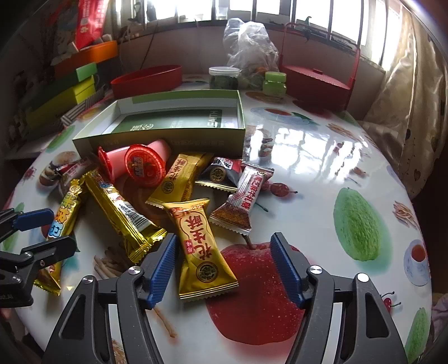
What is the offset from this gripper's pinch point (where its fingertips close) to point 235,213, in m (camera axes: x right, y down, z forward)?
(0.008, -0.019, 0.003)

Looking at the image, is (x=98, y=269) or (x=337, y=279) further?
(x=98, y=269)

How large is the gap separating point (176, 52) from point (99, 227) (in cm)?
65.2

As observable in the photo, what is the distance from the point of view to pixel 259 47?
0.330m

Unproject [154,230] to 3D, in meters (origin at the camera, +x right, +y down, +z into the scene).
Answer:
(-0.054, 0.031, 0.125)

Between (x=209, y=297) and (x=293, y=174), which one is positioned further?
(x=293, y=174)

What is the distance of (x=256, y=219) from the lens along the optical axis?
145 millimetres

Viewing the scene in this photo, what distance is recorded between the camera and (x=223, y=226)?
134 mm

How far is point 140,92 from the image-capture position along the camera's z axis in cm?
33.8

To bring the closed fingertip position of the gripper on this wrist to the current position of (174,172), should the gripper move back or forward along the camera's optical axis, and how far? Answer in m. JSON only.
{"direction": "forward", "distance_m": 0.024}

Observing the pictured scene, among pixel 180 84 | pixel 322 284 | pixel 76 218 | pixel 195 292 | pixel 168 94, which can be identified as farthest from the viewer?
pixel 180 84

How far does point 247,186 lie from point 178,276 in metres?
0.090

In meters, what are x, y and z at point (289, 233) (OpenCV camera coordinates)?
(0.056, 0.036, 0.136)

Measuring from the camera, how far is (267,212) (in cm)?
15.0

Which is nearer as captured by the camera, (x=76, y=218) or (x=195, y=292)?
(x=195, y=292)

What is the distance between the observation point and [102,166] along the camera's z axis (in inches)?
5.98

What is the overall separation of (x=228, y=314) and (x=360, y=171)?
0.811ft

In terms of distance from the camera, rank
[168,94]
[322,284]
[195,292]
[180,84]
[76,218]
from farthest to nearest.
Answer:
[180,84]
[168,94]
[76,218]
[195,292]
[322,284]

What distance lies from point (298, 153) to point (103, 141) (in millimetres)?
257

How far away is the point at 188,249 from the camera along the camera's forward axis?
0.350ft

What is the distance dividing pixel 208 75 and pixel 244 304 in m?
0.624

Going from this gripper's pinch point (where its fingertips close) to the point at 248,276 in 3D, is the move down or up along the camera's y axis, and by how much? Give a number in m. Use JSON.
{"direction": "down", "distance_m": 0.026}

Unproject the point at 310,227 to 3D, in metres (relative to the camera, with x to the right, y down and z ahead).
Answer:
(0.078, 0.033, 0.139)

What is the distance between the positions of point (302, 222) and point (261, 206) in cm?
4.0

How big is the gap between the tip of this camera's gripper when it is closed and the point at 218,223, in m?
0.013

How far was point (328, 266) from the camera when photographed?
0.114 metres

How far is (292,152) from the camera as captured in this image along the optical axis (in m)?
0.210
